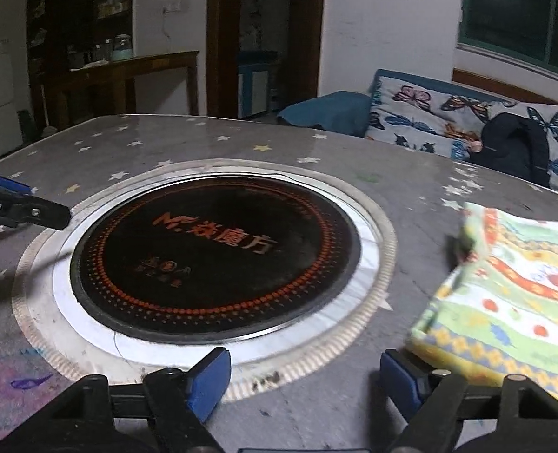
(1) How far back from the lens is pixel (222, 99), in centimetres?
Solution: 239.1 centimetres
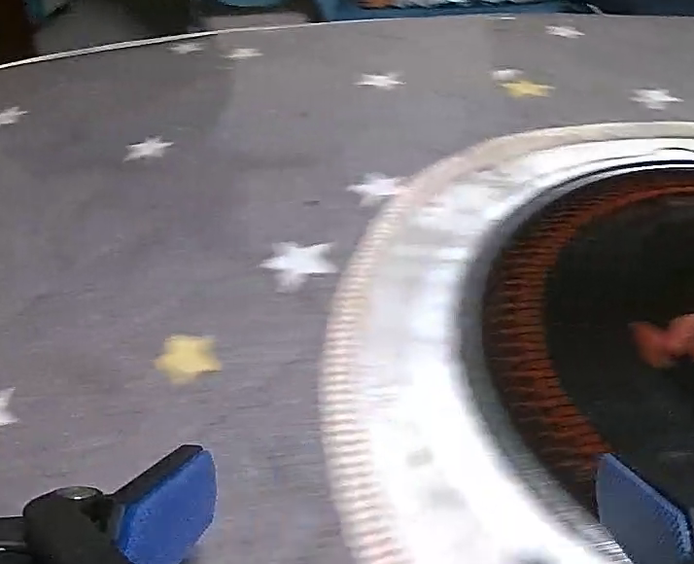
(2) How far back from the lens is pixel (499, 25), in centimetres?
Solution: 44.6 centimetres
